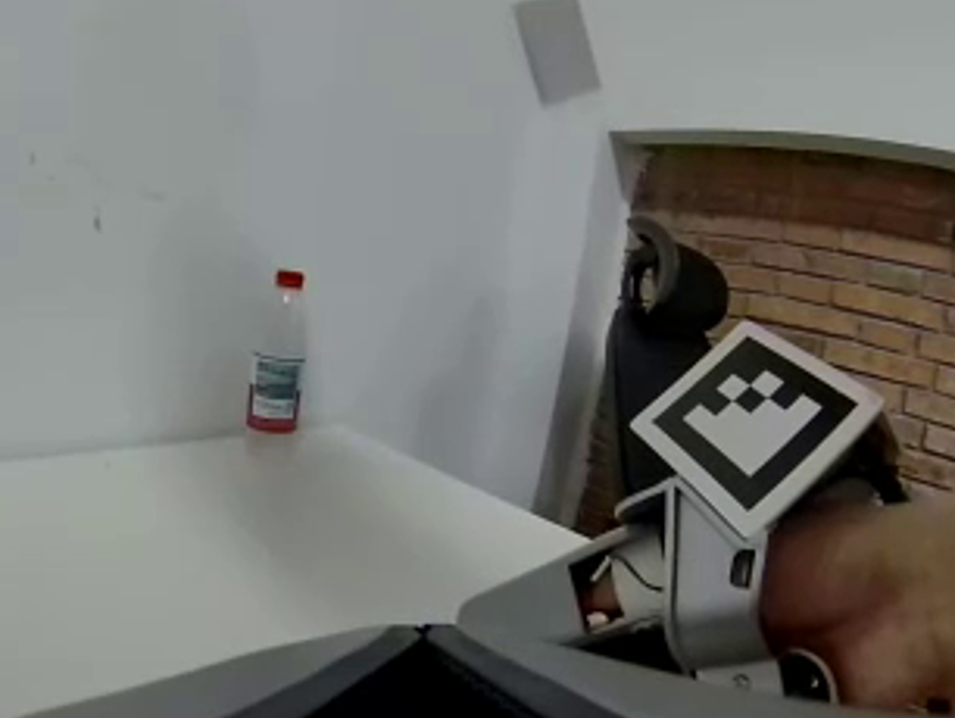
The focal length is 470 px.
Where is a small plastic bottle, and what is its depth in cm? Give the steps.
Position in the image: (282, 348)
Edge pixels: (271, 433), (286, 268)
Size in the image = sqrt((286 - 271)^2 + (433 - 268)^2) = 166 px
Real size ≈ 20.1 cm
Depth = focal length * real size / size in the image = 470 * 20.1 / 166 = 56.9 cm
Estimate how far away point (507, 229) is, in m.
1.041
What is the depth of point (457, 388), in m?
1.024
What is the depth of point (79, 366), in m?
0.469
